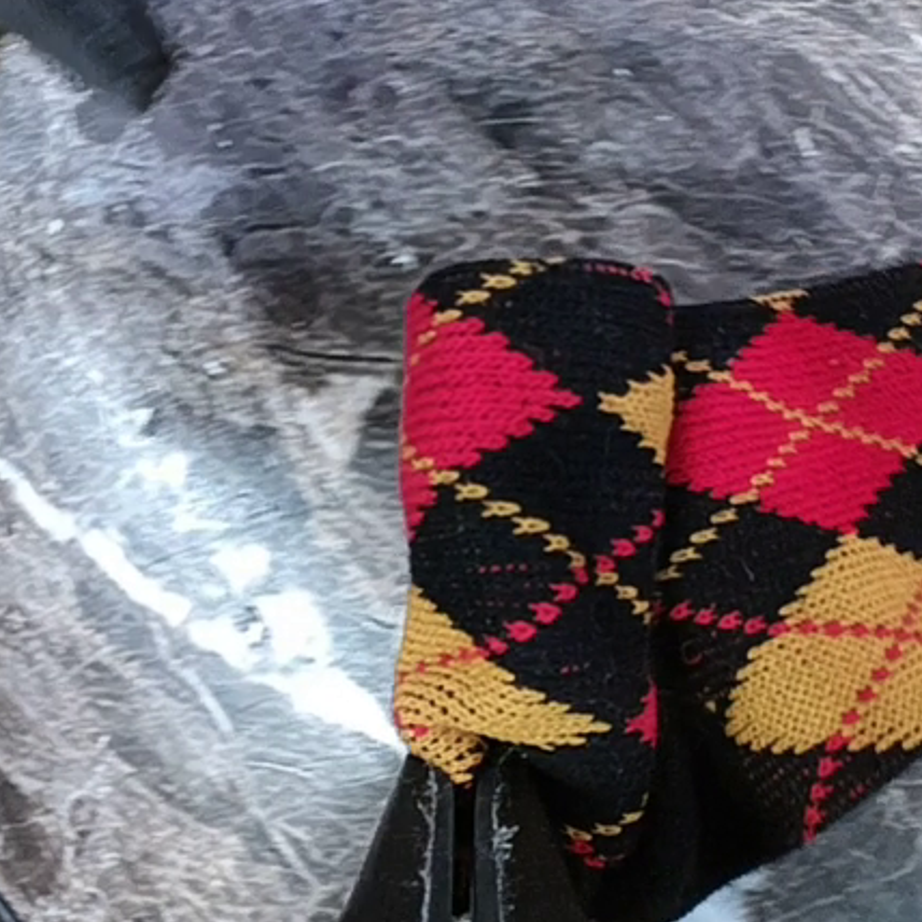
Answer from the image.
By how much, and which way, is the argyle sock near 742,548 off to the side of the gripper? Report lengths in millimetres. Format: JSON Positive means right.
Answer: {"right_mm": 37}
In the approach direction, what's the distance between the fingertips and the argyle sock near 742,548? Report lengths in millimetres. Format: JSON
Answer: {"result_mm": 14}
